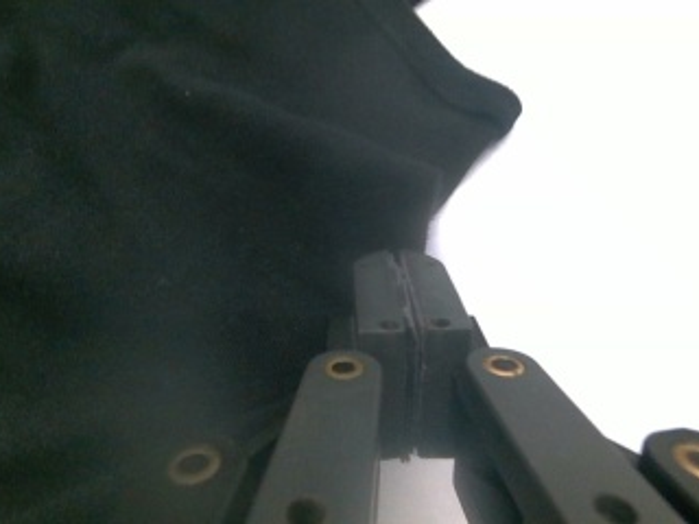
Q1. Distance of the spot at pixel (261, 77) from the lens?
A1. 18.5cm

